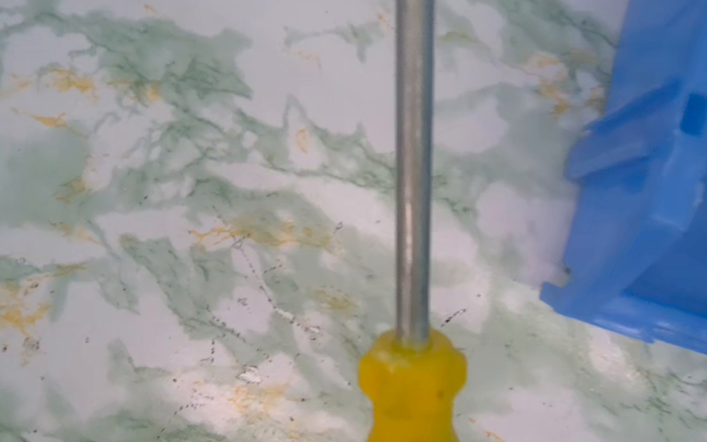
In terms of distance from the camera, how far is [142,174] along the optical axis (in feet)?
0.857

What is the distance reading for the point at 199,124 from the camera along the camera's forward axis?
26.0 cm

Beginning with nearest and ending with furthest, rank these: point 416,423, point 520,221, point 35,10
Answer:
point 416,423, point 520,221, point 35,10

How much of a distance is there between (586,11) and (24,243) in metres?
0.318

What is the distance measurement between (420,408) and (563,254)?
195 mm

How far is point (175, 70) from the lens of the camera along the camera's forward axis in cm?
26.1

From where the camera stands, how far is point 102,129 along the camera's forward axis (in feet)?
0.864

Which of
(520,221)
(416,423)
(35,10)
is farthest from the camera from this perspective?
(35,10)

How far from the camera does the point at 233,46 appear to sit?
25.9 cm

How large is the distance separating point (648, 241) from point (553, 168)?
0.109 meters

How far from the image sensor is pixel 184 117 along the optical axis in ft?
0.854

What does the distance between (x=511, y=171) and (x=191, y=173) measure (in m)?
0.169

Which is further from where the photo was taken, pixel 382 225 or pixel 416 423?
pixel 382 225

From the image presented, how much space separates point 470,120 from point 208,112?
0.138 meters

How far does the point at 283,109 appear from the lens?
0.842 ft

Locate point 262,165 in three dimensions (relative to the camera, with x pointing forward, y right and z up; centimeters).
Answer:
(25.7, -4.7, 2.7)

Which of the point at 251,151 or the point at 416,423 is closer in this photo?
the point at 416,423

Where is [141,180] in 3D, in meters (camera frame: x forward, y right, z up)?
(0.261, -0.112, 0.020)

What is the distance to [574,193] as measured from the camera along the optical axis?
0.802 ft

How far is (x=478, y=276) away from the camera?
24.7cm

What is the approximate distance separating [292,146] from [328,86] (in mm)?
35

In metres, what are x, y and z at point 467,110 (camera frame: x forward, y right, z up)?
(0.250, 0.060, 0.053)

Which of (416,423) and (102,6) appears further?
(102,6)
